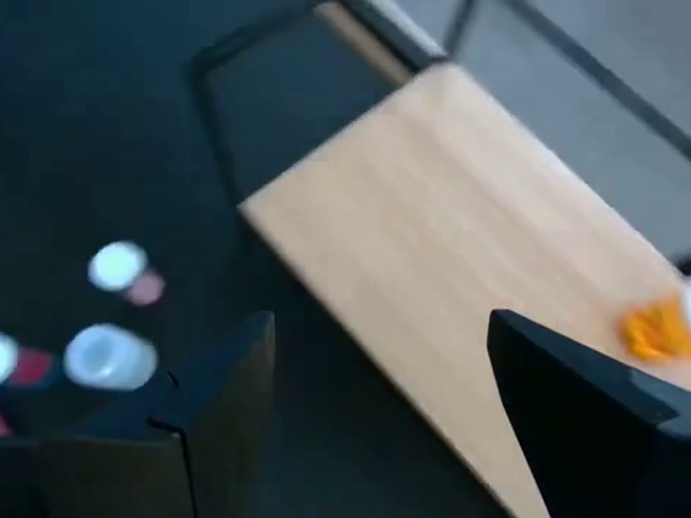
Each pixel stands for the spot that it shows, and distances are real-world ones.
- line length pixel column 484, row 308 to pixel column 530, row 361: 8.8 in.
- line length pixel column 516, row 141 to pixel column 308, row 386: 9.1 in.
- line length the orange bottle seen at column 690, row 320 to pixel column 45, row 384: 15.1 in.
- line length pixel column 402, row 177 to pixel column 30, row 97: 12.1 in.
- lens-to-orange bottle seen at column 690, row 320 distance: 9.6 in.
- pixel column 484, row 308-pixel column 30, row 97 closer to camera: Pixel column 484, row 308.
